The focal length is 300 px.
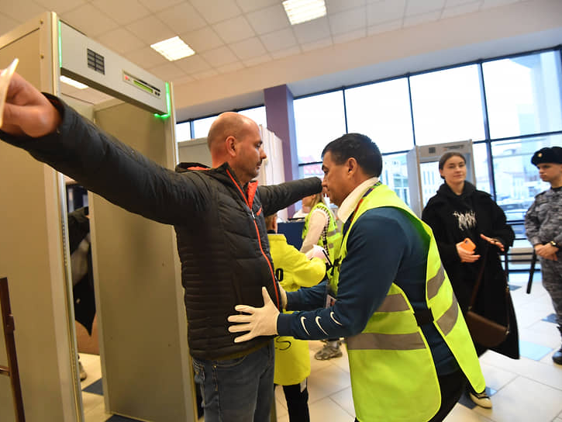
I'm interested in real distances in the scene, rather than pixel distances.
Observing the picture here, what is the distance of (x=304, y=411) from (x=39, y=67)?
1.95 meters

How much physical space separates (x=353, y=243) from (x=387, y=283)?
0.48 ft

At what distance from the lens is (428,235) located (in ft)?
3.39

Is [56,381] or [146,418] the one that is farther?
[146,418]

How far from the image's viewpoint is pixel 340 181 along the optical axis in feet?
3.84

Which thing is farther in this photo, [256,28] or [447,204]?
[256,28]

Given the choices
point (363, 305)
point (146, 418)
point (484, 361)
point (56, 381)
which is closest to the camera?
point (363, 305)

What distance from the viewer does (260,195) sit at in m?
1.46

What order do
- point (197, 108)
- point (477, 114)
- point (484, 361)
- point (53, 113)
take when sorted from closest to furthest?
point (53, 113), point (484, 361), point (477, 114), point (197, 108)

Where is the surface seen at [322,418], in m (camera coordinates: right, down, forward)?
(0.27, 1.36, 2.01)

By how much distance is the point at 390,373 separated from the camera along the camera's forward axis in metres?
0.94

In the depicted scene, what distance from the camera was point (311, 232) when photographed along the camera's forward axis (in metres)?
2.56

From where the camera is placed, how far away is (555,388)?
2.24m

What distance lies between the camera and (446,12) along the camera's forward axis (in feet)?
16.7

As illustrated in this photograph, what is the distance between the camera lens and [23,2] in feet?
12.4

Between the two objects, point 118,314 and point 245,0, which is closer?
point 118,314

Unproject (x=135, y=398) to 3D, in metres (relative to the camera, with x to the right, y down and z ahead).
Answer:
(-0.99, 1.27, 2.02)

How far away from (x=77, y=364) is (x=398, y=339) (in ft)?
4.15

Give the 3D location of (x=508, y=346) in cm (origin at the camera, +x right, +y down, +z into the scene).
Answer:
(139, 83, 193)

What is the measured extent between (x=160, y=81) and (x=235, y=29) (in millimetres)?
3855

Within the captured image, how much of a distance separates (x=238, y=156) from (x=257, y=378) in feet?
2.49

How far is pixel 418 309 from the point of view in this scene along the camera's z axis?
997 millimetres

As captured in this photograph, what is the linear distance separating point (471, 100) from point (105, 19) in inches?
250
